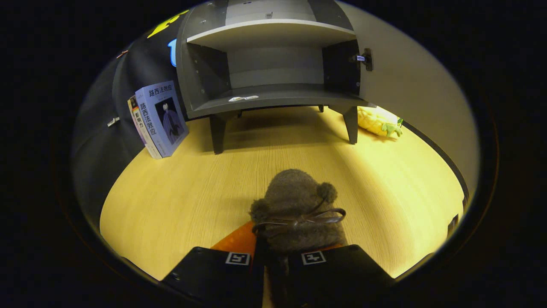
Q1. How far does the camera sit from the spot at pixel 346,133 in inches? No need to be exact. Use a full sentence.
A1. From where the picture was taken, the spot at pixel 346,133 is about 16 inches away.

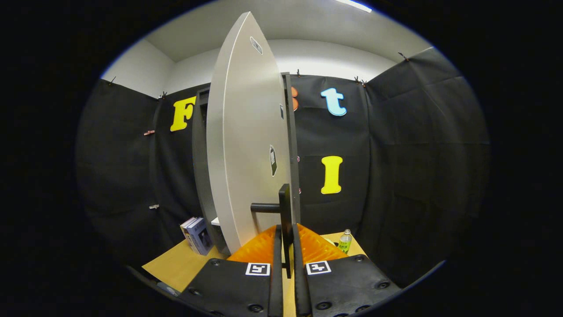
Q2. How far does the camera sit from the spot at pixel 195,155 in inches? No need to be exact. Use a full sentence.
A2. From where the picture was taken, the spot at pixel 195,155 is about 17 inches away.

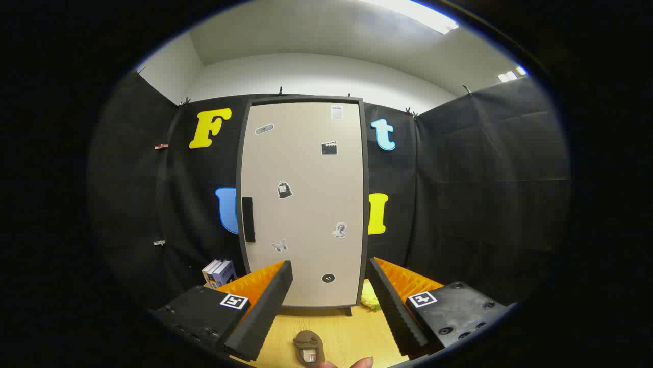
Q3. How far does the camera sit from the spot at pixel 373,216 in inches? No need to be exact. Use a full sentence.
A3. From where the picture was taken, the spot at pixel 373,216 is about 38 inches away.

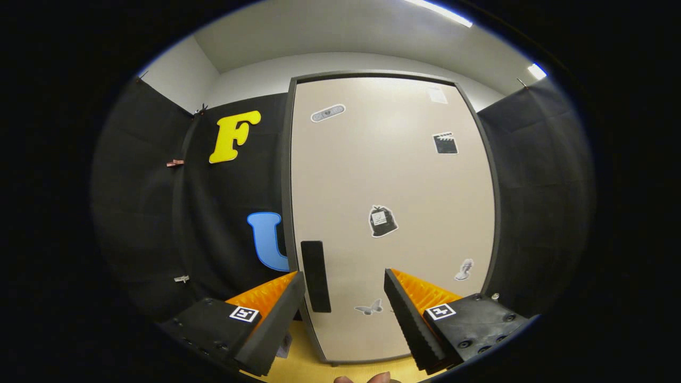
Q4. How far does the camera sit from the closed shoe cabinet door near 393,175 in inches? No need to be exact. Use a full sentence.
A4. From where the picture was taken, the closed shoe cabinet door near 393,175 is about 10 inches away.

